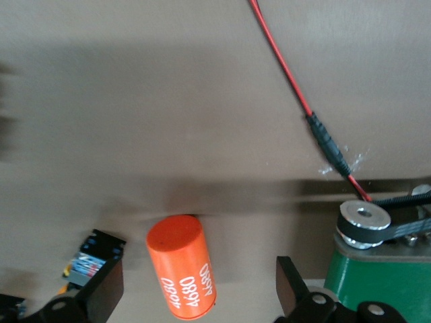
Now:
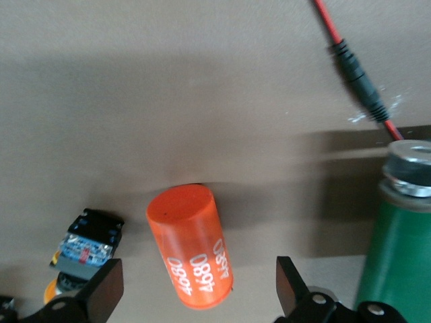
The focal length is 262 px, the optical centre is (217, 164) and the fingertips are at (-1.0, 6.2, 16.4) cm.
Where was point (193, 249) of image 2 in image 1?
[183, 273]
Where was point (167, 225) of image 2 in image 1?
[162, 253]
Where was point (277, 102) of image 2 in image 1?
[260, 155]
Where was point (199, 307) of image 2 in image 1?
[185, 318]
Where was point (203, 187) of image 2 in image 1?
[195, 219]
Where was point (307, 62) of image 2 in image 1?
[285, 126]
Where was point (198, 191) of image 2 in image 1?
[190, 223]
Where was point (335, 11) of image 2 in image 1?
[307, 90]
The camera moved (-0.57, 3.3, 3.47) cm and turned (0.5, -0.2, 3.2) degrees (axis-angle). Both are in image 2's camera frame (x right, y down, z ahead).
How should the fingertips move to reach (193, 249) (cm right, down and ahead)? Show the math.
Match in image 1: (183, 273)
Lens distortion: small
With the camera's turn undone = (183, 273) rotated by (-0.5, 0.2, -3.2) degrees = (190, 277)
Parallax in y = 277 - 249 = 28 px
Pixels from centre = 277 - 164 = 113 px
Depth = (focal length · move down - pixels from centre · move ahead) / parallax = (262 · 3.3 - 113 · 3.47) / 28 = (864.6 - 392.11) / 28 = 472.49 / 28 = 16.9 cm
Right of the camera = (x - centre x) · depth / focal length = (193 - 217) · 16.9 / 262 = -1.5 cm
Down from the camera = (y - centre y) · depth / focal length = (249 - 164) · 16.9 / 262 = 5.5 cm
From the fingertips = (right, down, depth) - fingertips = (-1.5, 5.5, 16.9) - (-1.0, 6.2, 16.4) = (-0.5, -0.7, 0.5) cm
Would closing now pinch that exact spot? maybe
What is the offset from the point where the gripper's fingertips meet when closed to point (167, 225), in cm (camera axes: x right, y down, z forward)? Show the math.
Match in image 1: (162, 253)
Lens distortion: small
With the camera's turn undone = (162, 253) rotated by (-0.5, 0.2, -3.2) degrees = (168, 258)
Parallax in y = 258 - 225 = 33 px
Pixels from centre = 258 - 164 = 94 px
Depth = (focal length · move down - pixels from centre · move ahead) / parallax = (262 · 3.3 - 94 · 3.47) / 33 = (864.6 - 326.18) / 33 = 538.42 / 33 = 16.3 cm
Right of the camera = (x - centre x) · depth / focal length = (167 - 217) · 16.3 / 262 = -3.1 cm
Down from the camera = (y - centre y) · depth / focal length = (225 - 164) · 16.3 / 262 = 3.8 cm
From the fingertips = (right, down, depth) - fingertips = (-3.1, 3.8, 16.3) - (-1.0, 6.2, 16.4) = (-2.1, -2.4, -0.1) cm
Would closing now pinch that exact spot? no
